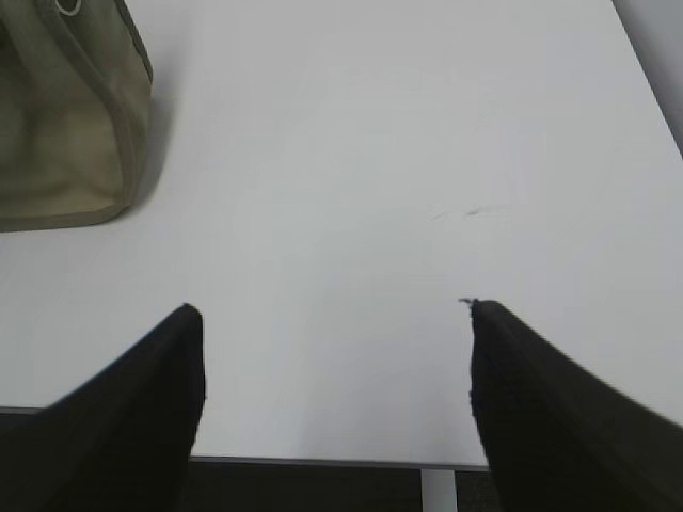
depth offset the point at (640, 91) relative to the point at (297, 333): 4.7 inches
range to the bag at pixel (64, 128): 13.8 inches
camera-to-point at (636, 257) distance: 14.5 inches
the point at (94, 186) depth from viewpoint: 14.8 inches
distance from camera to the point at (377, 452): 11.9 inches
distance from the point at (636, 257) to the point at (131, 425): 14.6 inches
the point at (126, 29) farther than the point at (131, 425) by: 12.8 inches
